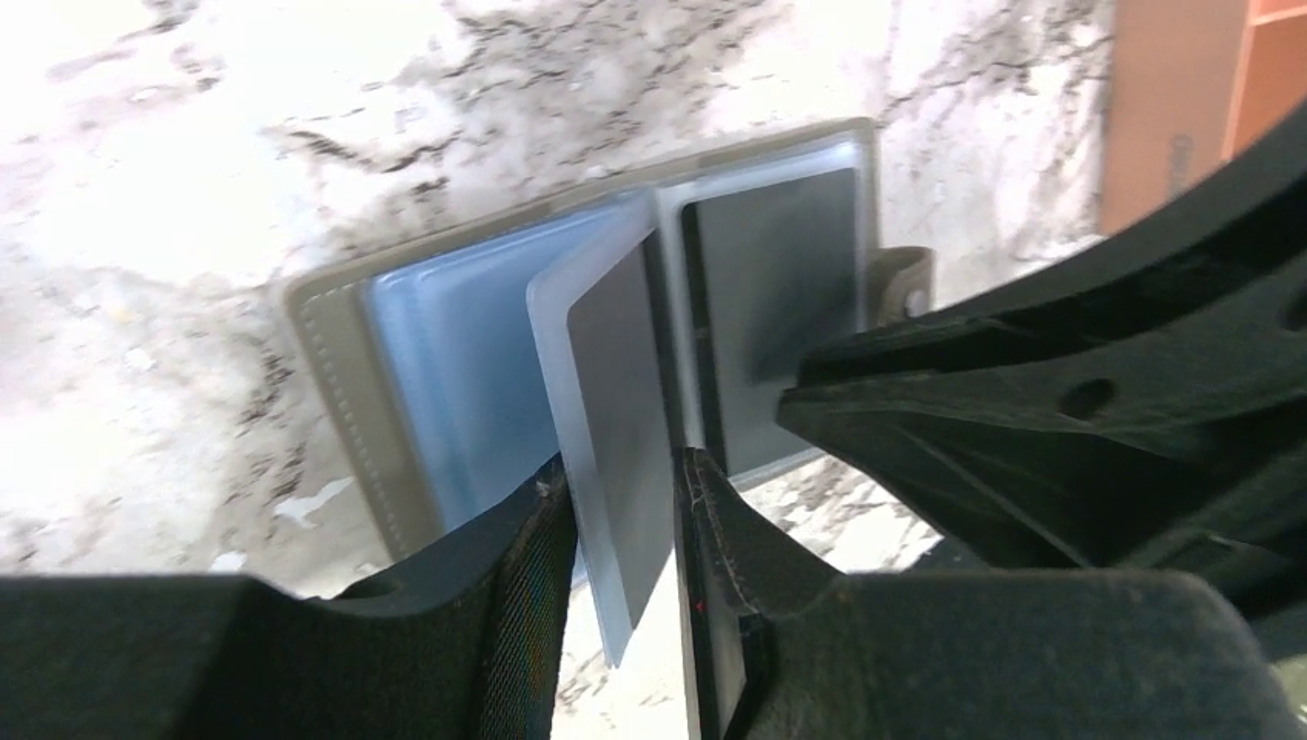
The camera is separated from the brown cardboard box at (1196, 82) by 0.24 meters.
